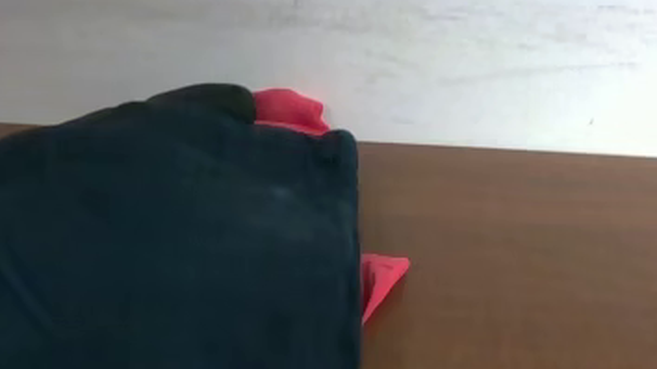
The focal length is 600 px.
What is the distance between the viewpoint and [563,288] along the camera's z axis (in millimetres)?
400

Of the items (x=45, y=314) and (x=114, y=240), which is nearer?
(x=45, y=314)

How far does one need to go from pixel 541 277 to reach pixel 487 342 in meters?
0.084

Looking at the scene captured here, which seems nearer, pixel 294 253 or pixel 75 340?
pixel 75 340

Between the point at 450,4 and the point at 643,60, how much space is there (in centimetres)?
19.2

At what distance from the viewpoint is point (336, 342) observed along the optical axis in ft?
1.077

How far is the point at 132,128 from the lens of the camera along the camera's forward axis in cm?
48.2

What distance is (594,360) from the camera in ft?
1.099

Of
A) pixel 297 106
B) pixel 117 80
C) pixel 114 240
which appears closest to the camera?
pixel 114 240

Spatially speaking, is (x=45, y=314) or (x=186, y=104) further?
(x=186, y=104)

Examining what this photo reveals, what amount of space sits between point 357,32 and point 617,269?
328 mm

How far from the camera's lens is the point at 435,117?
0.615 m

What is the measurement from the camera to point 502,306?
1.261 feet

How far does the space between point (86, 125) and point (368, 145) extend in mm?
267

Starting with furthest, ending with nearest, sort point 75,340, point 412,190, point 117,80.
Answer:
point 117,80
point 412,190
point 75,340

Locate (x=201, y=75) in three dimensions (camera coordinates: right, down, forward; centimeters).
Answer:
(-12.7, -11.0, 64.5)

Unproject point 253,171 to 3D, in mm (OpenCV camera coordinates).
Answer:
(-55, -9, 469)

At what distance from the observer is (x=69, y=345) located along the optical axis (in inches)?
11.71

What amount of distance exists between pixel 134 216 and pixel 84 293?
64 mm

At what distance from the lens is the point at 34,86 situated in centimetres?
68.8

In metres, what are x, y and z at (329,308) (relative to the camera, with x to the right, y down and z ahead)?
(0.001, 0.070, 0.337)

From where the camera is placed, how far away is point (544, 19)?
551 millimetres

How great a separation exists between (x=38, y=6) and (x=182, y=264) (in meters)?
0.427
